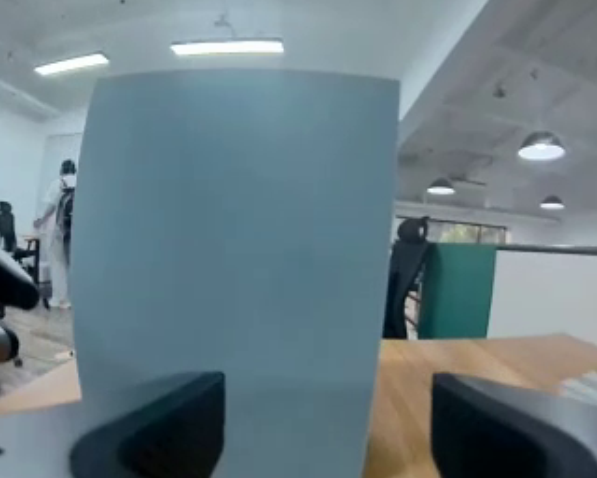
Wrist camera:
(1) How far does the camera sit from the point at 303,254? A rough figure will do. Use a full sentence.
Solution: The range from the camera to the point at 303,254 is 7 inches.
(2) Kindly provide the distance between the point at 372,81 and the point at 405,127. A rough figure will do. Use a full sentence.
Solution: Taking depth into account, the point at 372,81 and the point at 405,127 are 106 inches apart.
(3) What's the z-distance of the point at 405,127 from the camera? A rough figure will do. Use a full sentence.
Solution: From the viewpoint of this photo, the point at 405,127 is 98 inches away.
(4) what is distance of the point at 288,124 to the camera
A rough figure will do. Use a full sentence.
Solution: The camera sees the point at 288,124 at a depth of 7 inches.
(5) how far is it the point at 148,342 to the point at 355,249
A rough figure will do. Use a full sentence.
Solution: The point at 148,342 and the point at 355,249 sit about 6 inches from each other.
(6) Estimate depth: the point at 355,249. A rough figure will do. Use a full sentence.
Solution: The image puts the point at 355,249 at a depth of 7 inches.
